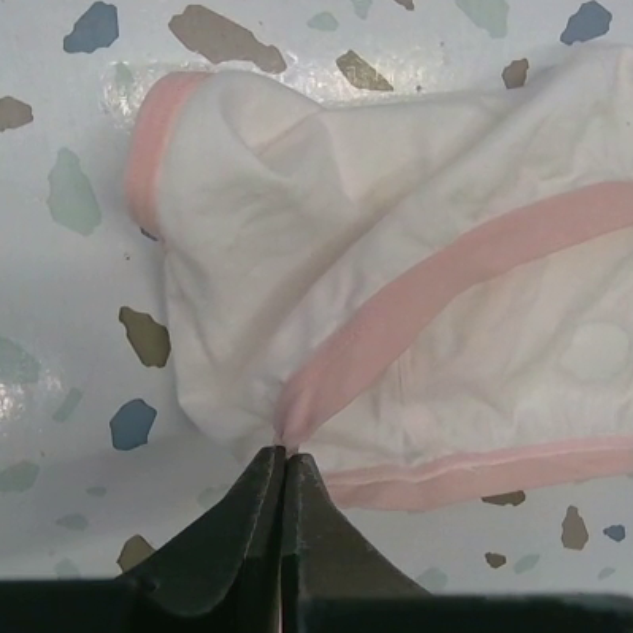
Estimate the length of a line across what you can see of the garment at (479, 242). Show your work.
Actual span: about 12.8 cm
Edges: (470, 92), (496, 491)
Apparent span = sqrt((496 - 470)^2 + (491 - 92)^2) = 400 px
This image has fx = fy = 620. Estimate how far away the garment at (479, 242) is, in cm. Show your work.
Distance = focal length * actual span / apparent span = 620 * 12.8 / 400 = 19.8 cm
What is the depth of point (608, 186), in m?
0.191
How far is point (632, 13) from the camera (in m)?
0.197
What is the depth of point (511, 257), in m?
0.187
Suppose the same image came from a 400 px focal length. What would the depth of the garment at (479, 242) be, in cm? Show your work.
Distance = focal length * actual span / apparent span = 400 * 12.8 / 400 = 12.8 cm
